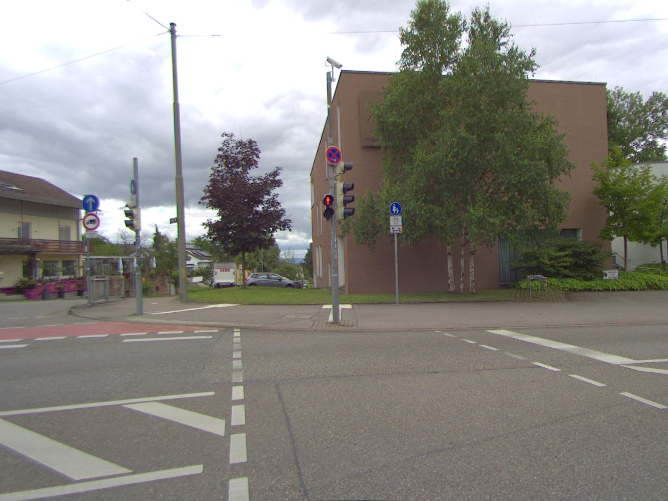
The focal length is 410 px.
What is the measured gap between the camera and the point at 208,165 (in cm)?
2278

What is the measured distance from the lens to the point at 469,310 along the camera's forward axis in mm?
10933

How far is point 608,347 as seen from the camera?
6.41m

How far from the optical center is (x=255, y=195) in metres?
20.8

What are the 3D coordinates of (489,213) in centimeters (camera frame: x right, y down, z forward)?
(503, -115, 1299)

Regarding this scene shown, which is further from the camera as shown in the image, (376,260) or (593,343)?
(376,260)

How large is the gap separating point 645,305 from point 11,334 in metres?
16.6

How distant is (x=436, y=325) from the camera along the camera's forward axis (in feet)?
29.2

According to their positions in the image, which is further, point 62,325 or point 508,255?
point 508,255

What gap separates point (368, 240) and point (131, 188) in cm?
853

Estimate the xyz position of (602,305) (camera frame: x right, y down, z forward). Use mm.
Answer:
(8215, 1611, 12086)

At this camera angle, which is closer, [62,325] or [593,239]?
[62,325]

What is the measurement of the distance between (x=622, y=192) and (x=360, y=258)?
466 inches

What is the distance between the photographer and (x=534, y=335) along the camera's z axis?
7571 mm

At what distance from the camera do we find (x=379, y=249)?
1918cm

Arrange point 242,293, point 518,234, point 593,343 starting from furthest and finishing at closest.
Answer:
1. point 242,293
2. point 518,234
3. point 593,343

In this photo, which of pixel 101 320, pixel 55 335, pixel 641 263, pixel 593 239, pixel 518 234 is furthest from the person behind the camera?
pixel 641 263

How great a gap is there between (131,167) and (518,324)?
428 inches

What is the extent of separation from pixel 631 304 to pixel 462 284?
26.5 ft

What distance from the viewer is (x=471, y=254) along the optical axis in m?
19.8

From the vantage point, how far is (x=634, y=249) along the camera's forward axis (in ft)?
84.9

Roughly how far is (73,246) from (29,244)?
4.55 m

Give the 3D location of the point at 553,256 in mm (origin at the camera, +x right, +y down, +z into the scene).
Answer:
(9822, 272, 17808)
